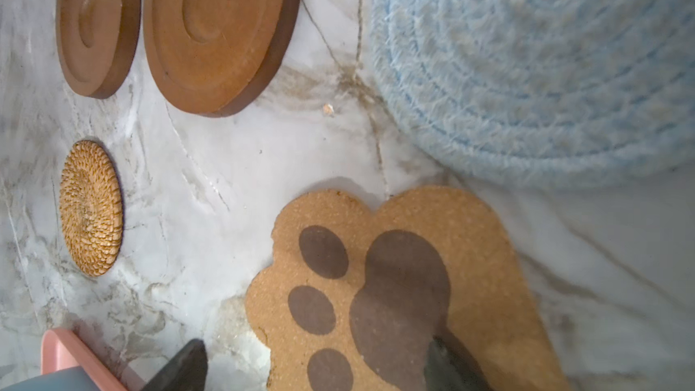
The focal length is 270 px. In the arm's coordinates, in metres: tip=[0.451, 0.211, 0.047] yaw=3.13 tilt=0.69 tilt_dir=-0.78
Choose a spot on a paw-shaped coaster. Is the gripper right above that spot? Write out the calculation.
Paw-shaped coaster: at (417, 292)
Where the gripper would land: (344, 327)
Offset right in the picture: about 0.029 m
Offset up in the picture: about 0.018 m
Picture right, in the arm's axes = (cos(yaw), sin(yaw)) = (cos(3.13), sin(3.13)) = (-1.000, 0.012)
Picture up, in the arm's axes = (-sin(yaw), cos(yaw)) = (-0.012, -1.000)
Move = offset right * picture right + offset up * picture up = 0.029 * (-1.000, 0.012) + 0.018 * (-0.012, -1.000) = (-0.029, -0.018) m
Goal = tip + move = (0.451, 0.211) + (-0.029, -0.018) = (0.422, 0.193) m
Distance to move = sqrt((-0.029)^2 + (-0.018)^2) = 0.034 m
Lined up (within 0.02 m)? 0.034 >= 0.02, so no
